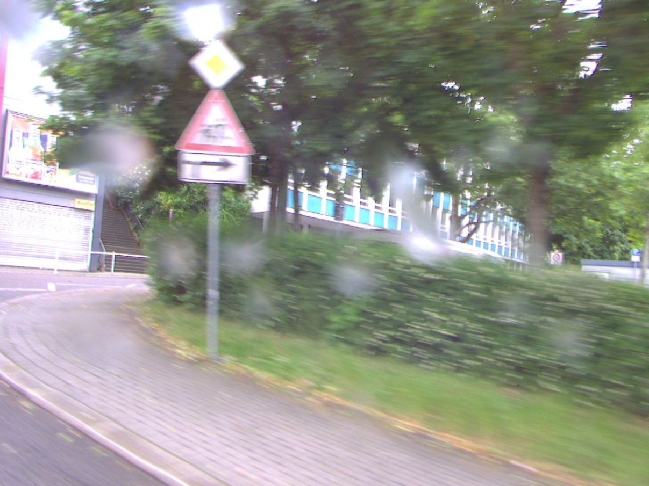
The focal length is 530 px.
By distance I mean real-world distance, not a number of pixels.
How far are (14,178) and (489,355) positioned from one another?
24.0 m

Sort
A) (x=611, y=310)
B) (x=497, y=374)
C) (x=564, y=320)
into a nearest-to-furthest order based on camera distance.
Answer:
(x=611, y=310)
(x=564, y=320)
(x=497, y=374)

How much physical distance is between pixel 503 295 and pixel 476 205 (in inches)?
691

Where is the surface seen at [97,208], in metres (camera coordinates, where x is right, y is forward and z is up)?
(-10.67, 26.60, 1.55)

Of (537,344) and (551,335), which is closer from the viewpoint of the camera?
(551,335)

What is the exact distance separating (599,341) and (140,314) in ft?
24.5

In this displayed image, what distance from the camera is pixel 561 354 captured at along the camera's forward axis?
5.54 meters

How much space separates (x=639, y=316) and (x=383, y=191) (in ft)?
24.7

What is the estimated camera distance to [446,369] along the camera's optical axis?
6.06 meters

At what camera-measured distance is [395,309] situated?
6.66 meters

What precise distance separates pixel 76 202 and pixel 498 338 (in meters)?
24.4

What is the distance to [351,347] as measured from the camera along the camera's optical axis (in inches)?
283

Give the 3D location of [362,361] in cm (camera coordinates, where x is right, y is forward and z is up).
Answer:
(50, 676, -148)

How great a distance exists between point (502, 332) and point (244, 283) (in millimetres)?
4226

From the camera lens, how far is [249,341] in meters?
7.38

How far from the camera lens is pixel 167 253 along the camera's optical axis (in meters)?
9.96

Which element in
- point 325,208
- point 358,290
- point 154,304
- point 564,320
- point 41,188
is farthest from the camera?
point 325,208

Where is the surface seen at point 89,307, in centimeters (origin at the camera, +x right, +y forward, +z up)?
(-421, 1002, -114)

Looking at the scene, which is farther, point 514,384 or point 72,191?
point 72,191

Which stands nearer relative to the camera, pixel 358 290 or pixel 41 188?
pixel 358 290

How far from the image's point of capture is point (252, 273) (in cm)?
836

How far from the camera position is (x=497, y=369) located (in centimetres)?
597

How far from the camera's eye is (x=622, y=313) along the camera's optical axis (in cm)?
497
